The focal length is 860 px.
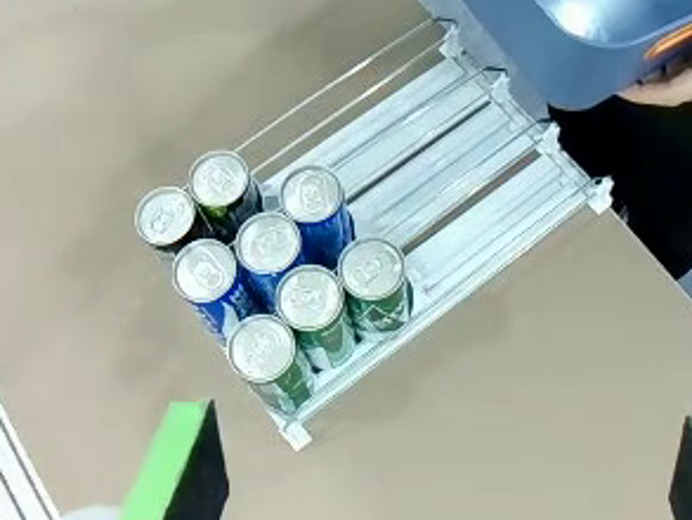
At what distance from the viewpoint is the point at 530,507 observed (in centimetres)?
70.4

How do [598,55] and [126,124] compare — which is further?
[126,124]

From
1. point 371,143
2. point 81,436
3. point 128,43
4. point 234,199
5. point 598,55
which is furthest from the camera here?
point 128,43

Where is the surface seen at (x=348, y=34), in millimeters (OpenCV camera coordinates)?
(0, -242, 893)

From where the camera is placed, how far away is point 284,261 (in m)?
0.655

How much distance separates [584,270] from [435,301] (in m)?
0.143

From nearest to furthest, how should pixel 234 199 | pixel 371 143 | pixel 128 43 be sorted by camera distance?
pixel 234 199
pixel 371 143
pixel 128 43

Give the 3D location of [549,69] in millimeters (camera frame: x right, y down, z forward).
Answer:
(134, -126, 544)

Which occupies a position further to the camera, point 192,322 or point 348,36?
point 348,36

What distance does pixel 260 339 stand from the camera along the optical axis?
0.633 metres

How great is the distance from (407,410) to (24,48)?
603 mm

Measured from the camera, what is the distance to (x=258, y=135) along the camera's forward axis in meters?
0.858

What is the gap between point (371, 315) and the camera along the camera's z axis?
26.85 inches

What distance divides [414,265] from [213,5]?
0.386 meters

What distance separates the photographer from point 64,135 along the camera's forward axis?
88.3 cm

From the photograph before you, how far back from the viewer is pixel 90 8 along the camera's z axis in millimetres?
941

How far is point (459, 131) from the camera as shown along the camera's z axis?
83.4 cm

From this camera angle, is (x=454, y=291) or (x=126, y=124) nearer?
(x=454, y=291)

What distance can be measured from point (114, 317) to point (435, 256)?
0.314 metres

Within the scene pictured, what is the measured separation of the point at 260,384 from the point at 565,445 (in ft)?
0.918

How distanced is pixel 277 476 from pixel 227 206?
0.787ft

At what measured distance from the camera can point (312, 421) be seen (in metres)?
0.750

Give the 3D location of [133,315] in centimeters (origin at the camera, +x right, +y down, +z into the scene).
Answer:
(-20.5, 5.5, 80.3)
